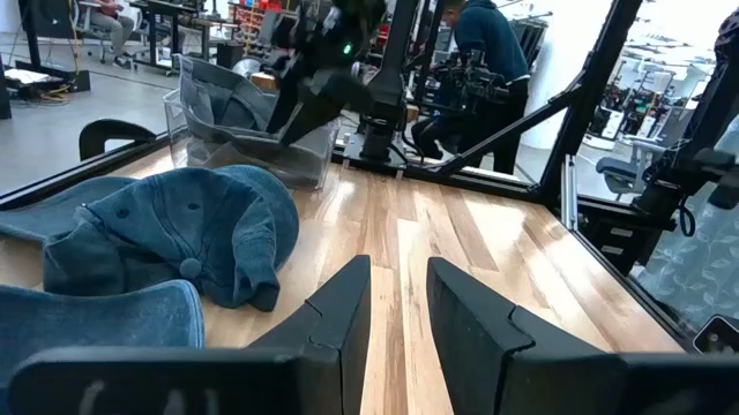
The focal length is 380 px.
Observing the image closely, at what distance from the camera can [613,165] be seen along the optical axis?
3.410 meters

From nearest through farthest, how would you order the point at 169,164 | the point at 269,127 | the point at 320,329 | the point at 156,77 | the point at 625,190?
the point at 320,329, the point at 269,127, the point at 169,164, the point at 625,190, the point at 156,77

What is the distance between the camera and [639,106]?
3695 millimetres

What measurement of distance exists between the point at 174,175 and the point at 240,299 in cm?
13.5

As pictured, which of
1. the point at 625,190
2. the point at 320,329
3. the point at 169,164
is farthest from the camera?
the point at 625,190

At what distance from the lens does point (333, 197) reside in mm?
598

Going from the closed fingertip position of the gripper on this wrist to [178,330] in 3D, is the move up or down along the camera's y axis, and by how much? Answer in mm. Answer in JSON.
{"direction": "down", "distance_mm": 60}

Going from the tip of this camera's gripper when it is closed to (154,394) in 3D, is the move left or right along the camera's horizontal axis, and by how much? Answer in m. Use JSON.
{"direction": "left", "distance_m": 0.030}

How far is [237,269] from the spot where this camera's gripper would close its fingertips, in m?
0.258

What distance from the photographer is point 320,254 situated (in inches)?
17.31

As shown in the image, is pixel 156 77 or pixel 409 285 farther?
pixel 156 77

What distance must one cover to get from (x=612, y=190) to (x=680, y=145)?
325.5cm

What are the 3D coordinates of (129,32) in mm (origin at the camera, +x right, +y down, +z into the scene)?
(-3056, -2253, 4659)

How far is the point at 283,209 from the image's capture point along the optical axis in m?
0.404

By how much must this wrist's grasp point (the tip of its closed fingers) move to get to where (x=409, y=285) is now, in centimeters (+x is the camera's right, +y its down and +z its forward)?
(3.1, 6.3, 30.6)

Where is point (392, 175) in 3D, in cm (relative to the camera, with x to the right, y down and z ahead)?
(3.9, -7.1, 75.1)

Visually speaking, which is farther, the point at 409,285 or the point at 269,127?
the point at 269,127

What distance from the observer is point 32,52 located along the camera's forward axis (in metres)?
3.527

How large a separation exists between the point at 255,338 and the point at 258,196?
0.142 meters

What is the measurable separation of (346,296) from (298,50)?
16.20 inches

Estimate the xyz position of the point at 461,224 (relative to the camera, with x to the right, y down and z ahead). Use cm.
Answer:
(14.2, 2.1, 60.0)

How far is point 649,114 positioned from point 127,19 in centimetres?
603.8

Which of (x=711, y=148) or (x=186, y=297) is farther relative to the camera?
(x=711, y=148)

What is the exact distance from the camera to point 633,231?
2.327ft

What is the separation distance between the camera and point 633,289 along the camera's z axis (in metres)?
0.497

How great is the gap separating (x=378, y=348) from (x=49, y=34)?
4837mm

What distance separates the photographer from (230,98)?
664 mm
